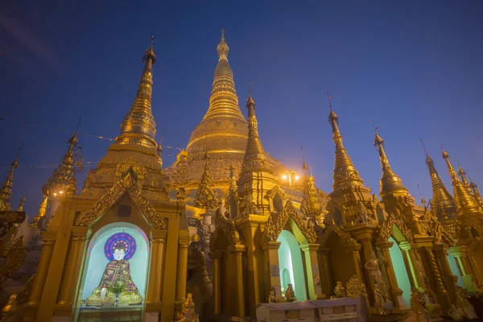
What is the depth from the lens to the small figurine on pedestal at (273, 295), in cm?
694.5
